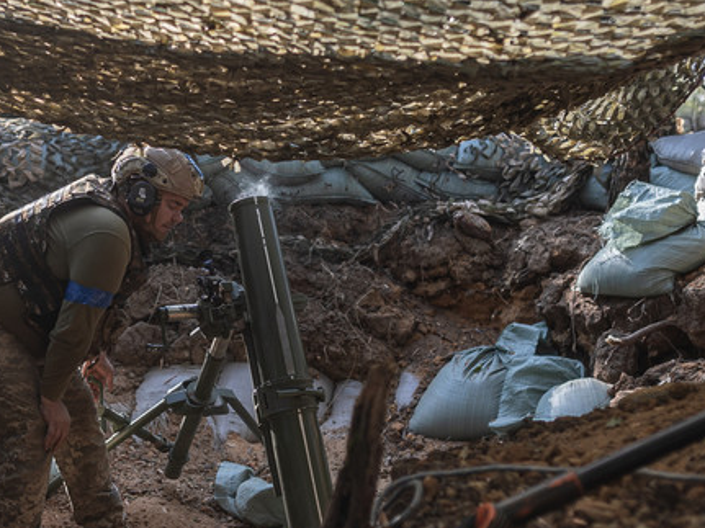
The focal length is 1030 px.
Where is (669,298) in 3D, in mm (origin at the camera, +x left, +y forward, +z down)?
(-1486, 5240, 175)

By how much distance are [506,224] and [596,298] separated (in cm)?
194

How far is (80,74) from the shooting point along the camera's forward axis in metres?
2.94

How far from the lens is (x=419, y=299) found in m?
7.47

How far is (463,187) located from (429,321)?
1.25 meters

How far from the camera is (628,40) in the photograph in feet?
8.84

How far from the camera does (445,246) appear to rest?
7.45m

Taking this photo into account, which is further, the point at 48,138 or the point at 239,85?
the point at 48,138

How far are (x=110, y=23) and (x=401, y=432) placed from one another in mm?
3901

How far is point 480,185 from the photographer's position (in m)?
8.08

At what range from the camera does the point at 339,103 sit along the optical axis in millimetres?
3092

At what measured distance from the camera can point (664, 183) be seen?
6.56 m

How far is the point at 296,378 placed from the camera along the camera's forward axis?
372 centimetres

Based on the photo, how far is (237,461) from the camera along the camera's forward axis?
642 centimetres

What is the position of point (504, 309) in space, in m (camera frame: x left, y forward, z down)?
(-0.99, 7.19, 0.32)

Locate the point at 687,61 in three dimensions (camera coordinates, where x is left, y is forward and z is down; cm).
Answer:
(-88, 300, -54)

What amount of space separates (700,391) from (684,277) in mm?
2970

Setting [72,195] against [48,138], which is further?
[48,138]

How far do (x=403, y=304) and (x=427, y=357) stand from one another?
519 millimetres

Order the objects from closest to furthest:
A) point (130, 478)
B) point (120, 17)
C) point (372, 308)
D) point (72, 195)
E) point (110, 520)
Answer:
point (120, 17), point (72, 195), point (110, 520), point (130, 478), point (372, 308)

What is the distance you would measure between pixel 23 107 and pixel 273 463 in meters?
1.55

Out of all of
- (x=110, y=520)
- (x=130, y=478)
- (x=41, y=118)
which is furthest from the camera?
(x=130, y=478)

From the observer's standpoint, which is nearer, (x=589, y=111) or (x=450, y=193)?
(x=589, y=111)
